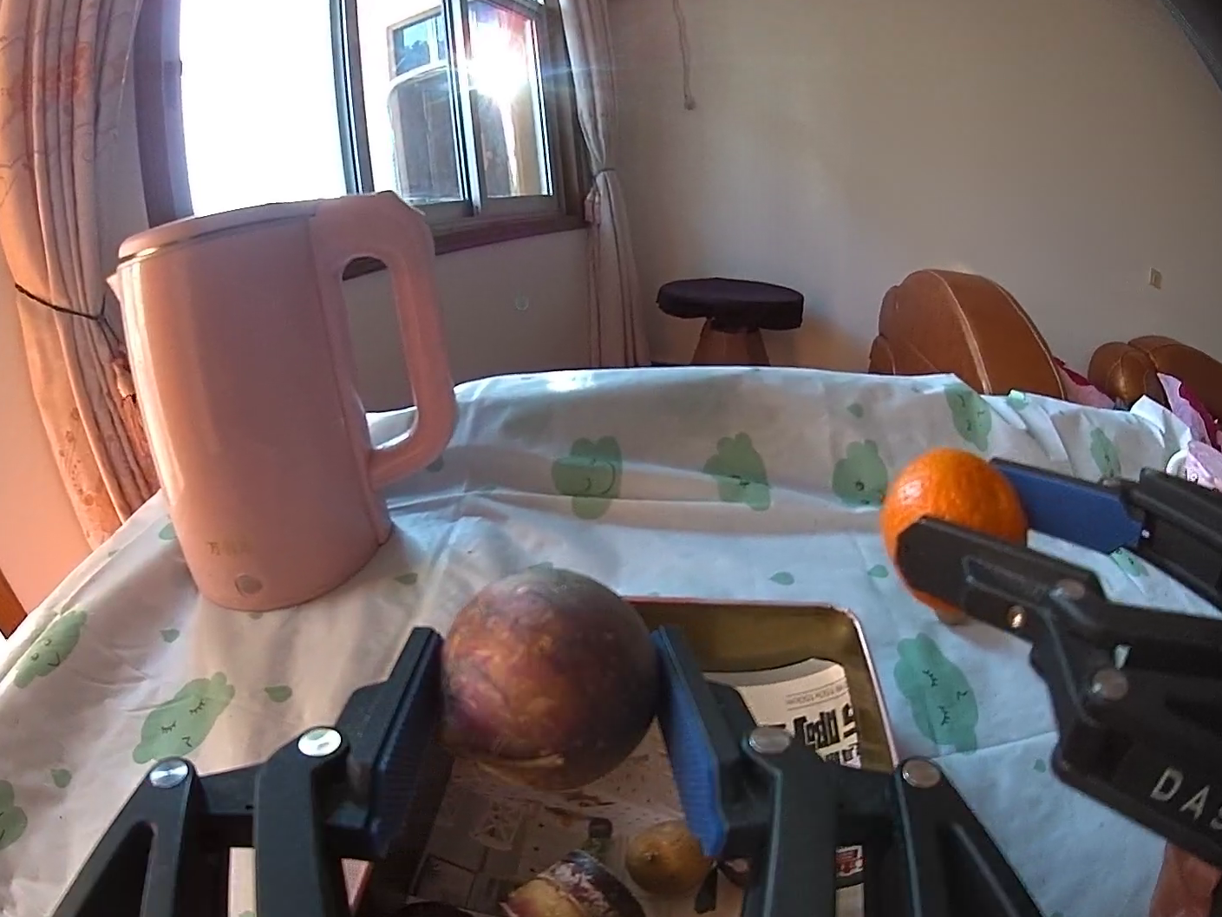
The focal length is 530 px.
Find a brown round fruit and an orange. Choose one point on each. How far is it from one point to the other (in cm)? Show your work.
Brown round fruit: pixel (548, 665), depth ≈ 9.1 cm
Orange: pixel (952, 486), depth ≈ 10.3 cm
Difference in the image plane ≈ 10.6 cm
Depth difference = 10.3 − 9.1 = 1.2 cm
Total distance = √(difference in the image plane² + depth difference²) = √(10.6² + 1.2²) = 10.7 cm
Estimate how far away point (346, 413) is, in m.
0.278
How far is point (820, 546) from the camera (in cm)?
28.0
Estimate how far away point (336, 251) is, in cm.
23.2
